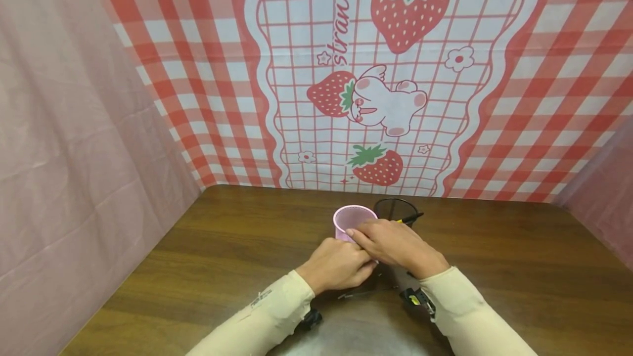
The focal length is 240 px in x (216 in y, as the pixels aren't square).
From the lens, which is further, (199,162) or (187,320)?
(199,162)

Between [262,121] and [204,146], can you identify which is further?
[204,146]

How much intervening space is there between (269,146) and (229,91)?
6.70 inches

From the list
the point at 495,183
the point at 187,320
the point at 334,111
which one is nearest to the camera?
the point at 187,320

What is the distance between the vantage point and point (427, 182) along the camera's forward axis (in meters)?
0.646

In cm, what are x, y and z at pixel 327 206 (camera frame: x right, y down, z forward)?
(4.8, 9.1, 68.1)

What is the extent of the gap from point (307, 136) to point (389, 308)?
1.421 feet

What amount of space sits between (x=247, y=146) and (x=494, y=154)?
601 millimetres

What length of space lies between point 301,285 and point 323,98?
0.404 metres

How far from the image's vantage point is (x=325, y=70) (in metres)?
0.477

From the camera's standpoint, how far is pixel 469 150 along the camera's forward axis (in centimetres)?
55.3

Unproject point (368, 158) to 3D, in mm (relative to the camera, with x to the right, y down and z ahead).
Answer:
(149, -55, 622)

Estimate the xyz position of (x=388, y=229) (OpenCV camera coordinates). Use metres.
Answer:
(0.132, 0.098, 0.407)

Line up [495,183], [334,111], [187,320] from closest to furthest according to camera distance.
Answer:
[187,320] → [334,111] → [495,183]

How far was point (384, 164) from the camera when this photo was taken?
62.7cm

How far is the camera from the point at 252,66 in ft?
1.592

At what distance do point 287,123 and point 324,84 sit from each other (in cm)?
13.3

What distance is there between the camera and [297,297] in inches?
14.20

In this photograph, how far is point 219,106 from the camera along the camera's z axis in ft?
1.847

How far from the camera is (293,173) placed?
695 millimetres

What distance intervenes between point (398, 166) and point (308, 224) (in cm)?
28.7

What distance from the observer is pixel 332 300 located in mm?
451

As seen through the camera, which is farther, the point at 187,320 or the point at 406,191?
the point at 406,191
